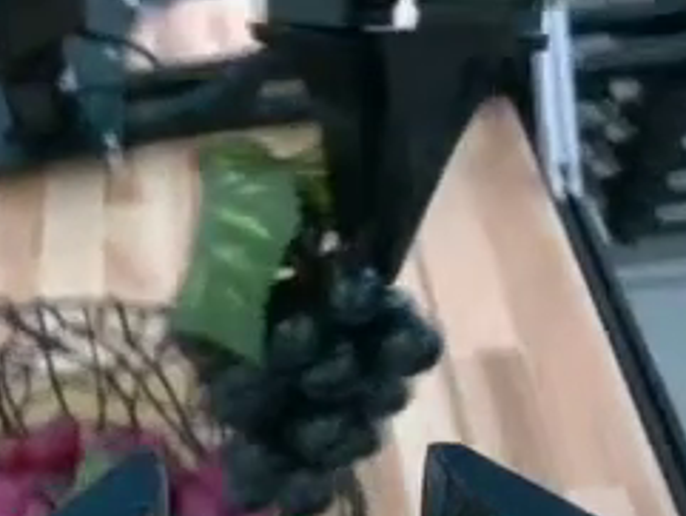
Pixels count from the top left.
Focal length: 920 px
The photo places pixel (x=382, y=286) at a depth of ten inches.
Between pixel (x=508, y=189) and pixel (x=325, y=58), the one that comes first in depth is pixel (x=325, y=58).
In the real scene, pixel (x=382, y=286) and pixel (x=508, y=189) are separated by eighteen inches, point to point.
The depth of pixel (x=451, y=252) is twenty-five inches.
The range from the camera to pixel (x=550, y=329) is twenty-four inches.
